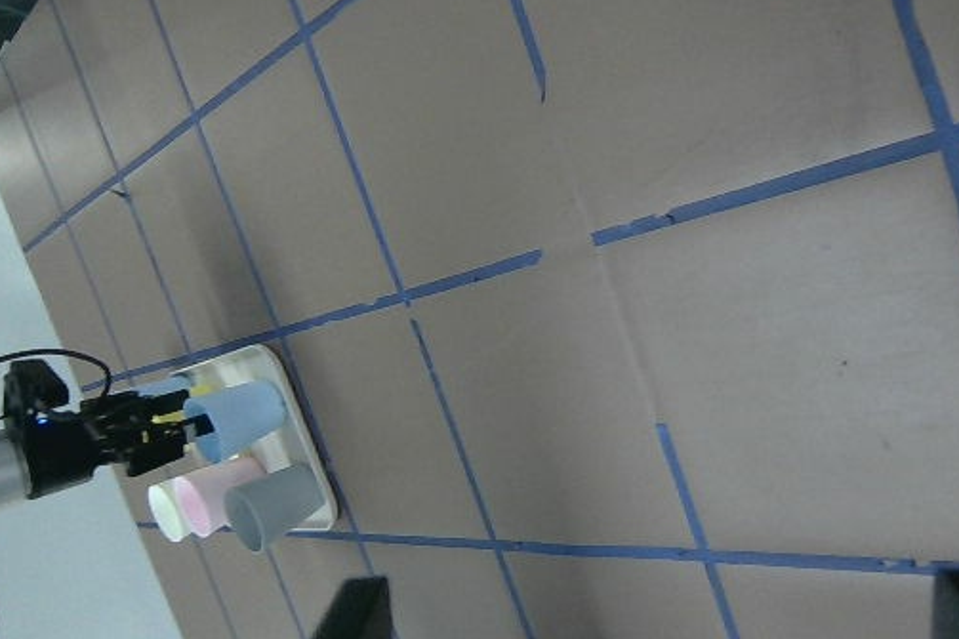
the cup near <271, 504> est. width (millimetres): 57
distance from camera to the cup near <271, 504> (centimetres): 87.8
